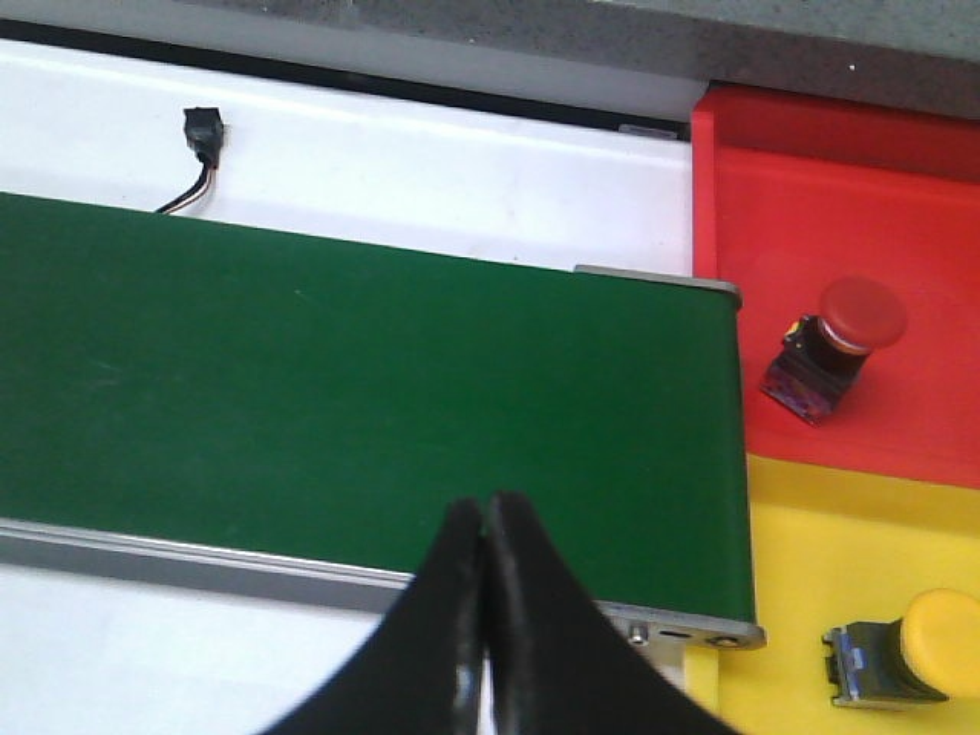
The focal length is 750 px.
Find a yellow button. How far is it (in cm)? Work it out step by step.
Pixel: (940, 623)
Edge pixels: (940, 590), (940, 691)
Size in the image = 691 - 590 = 101 px
True size ≈ 3.4 cm
Distance = focal length * true size / size in the image = 750 * 3.4 / 101 = 25.2 cm
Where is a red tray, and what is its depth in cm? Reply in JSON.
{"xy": [818, 192], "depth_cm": 48.1}
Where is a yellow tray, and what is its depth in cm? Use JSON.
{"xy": [849, 544], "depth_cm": 35.7}
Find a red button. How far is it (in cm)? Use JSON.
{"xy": [862, 313], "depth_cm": 33.7}
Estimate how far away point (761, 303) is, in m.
0.433
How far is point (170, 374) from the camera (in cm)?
30.7
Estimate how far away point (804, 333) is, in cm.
36.3
